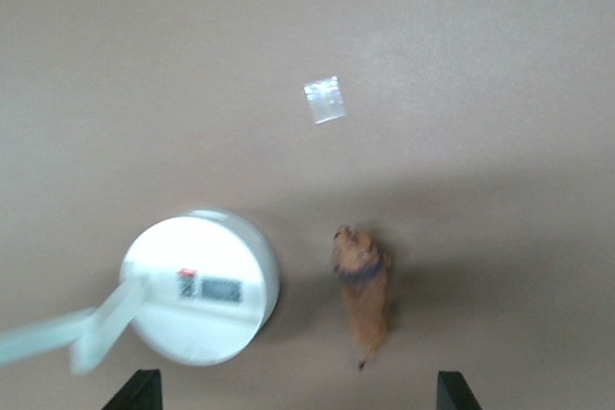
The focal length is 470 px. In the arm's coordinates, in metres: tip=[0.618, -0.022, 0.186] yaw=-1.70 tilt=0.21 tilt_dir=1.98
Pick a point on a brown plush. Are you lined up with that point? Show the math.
Brown plush: at (359, 263)
Where the gripper would land: (351, 267)
Error right in the image ~ 0.006 m
Error up in the image ~ 0.003 m
Image right, in the arm's axes = (cos(yaw), sin(yaw)) = (cos(-1.70), sin(-1.70)) = (-0.129, -0.992)
Image up, in the arm's axes = (-sin(yaw), cos(yaw)) = (0.992, -0.129)
Move = error right * image right + error up * image up = 0.006 * (-0.129, -0.992) + 0.003 * (0.992, -0.129) = (0.002, -0.006) m
New position = tip + move = (0.618, -0.022) + (0.002, -0.006) = (0.620, -0.028) m
Distance to move = sqrt(0.002**2 + (-0.006)**2) = 0.006 m
Lined up (within 0.02 m)? 0.006 < 0.02, so yes
